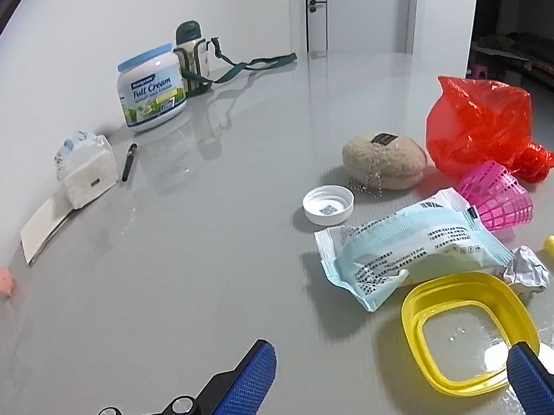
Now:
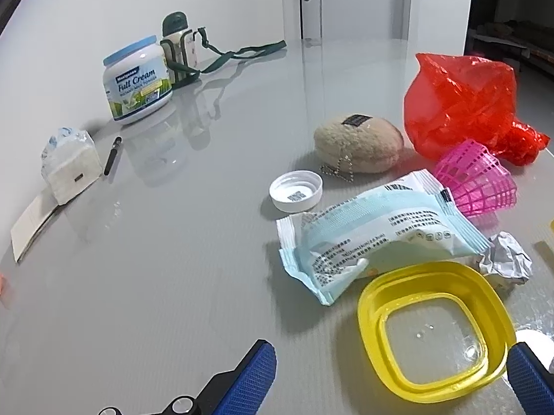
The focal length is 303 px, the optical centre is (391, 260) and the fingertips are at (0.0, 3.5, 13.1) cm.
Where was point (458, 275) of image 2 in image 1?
[485, 284]
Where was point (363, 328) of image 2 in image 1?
[406, 332]
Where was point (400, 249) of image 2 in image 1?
[437, 261]
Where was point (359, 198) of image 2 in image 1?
[399, 214]
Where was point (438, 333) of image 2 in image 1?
[469, 336]
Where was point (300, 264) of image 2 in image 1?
[341, 274]
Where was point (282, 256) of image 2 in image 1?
[324, 266]
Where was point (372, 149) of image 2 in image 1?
[401, 167]
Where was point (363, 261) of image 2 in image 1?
[404, 272]
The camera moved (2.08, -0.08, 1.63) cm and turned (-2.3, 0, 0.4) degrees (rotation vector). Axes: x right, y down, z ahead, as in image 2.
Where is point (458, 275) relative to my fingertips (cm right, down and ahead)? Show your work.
Same point in image 1: (485, 284)
Lens distortion: too large to triangulate
Depth ~ 16.2 cm
Right of the camera = (x - centre x) * depth / focal length = (458 - 391) * 16.2 / 303 = 3.6 cm
Down from the camera = (y - centre y) * depth / focal length = (275 - 260) * 16.2 / 303 = 0.8 cm
Offset = (right, down, depth) - fingertips = (3.6, 0.8, 16.2) - (0.0, 3.5, 13.1) = (3.6, -2.7, 3.1) cm
Would closing now pinch that exact spot? no
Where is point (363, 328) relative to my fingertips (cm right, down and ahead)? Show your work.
Same point in image 1: (406, 332)
Lens distortion: small
Without the rotation = (406, 332) rotated by (2.3, 0, -0.4) degrees = (406, 319)
Parallax in x = 406 - 363 = 43 px
Pixels from centre = 406 - 391 = 15 px
Depth = (focal length * move right - pixels from centre * move ahead) / parallax = (303 * 2.08 - 15 * 1.63) / 43 = (630.24 - 24.45) / 43 = 605.79 / 43 = 14.1 cm
Right of the camera = (x - centre x) * depth / focal length = (363 - 391) * 14.1 / 303 = -1.3 cm
Down from the camera = (y - centre y) * depth / focal length = (328 - 260) * 14.1 / 303 = 3.2 cm
Offset = (right, down, depth) - fingertips = (-1.3, 3.2, 14.1) - (0.0, 3.5, 13.1) = (-1.3, -0.3, 1.0) cm
Would closing now pinch that exact spot? maybe
